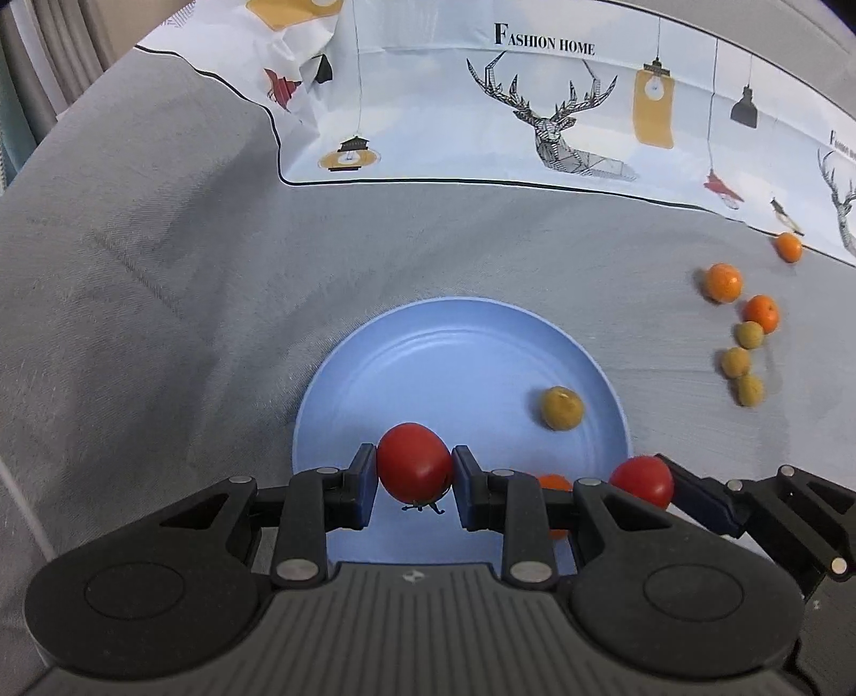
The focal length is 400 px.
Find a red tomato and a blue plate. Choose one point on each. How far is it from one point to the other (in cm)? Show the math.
Red tomato: pixel (414, 461), depth ≈ 13.5 cm
Blue plate: pixel (459, 353), depth ≈ 25.5 cm
Offset in the image plane ≈ 4.8 cm
Depth offset = 25.5 - 13.5 = 12.0 cm
Distance = √(offset in the image plane² + depth offset²) = √(4.8² + 12.0²) = 12.9 cm
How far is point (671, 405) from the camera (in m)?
0.245
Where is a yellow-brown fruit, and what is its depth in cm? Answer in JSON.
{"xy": [561, 408], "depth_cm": 22.4}
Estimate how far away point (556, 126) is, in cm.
40.2
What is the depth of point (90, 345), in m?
0.142
